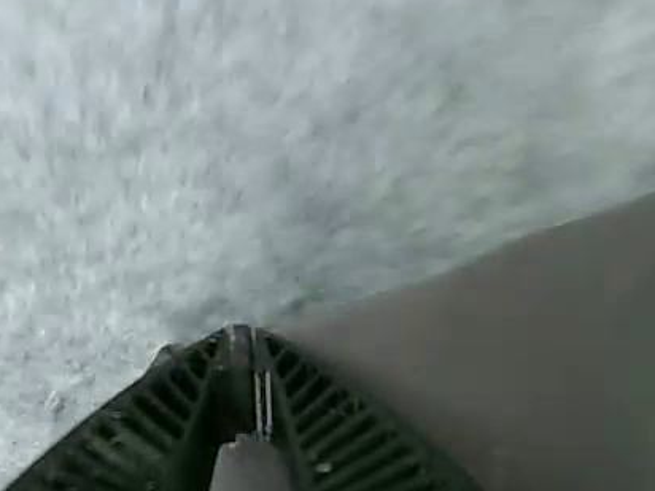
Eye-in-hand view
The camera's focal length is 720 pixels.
Input: Compute the norm of the vector from the surface at column 40, row 396 to the surface at column 293, row 46. Answer in millimetres.
Output: 94
Input: Estimate the true distance between the surface at column 121, row 280 and the surface at column 89, row 18. Answer in millimetres.
Output: 55
Input: Guess how far the surface at column 271, row 7 is from the lens. Answer in millimetres.
Output: 151
Input: Let me know whether the surface at column 121, row 280 is farther from the camera than 300 mm. Reply YES or NO.
Output: NO
Input: Estimate the distance from the camera to the surface at column 457, row 399. Answer in millimetres.
Output: 149
Input: Estimate how far from the lens the surface at column 293, row 46 is. Answer in millimetres.
Output: 152
Input: What depth would a depth sensor at the camera report for the surface at column 577, row 86? Answer in millimetres.
Output: 164
Input: What is the depth value of the surface at column 40, row 396? Answer in millimetres.
Output: 156
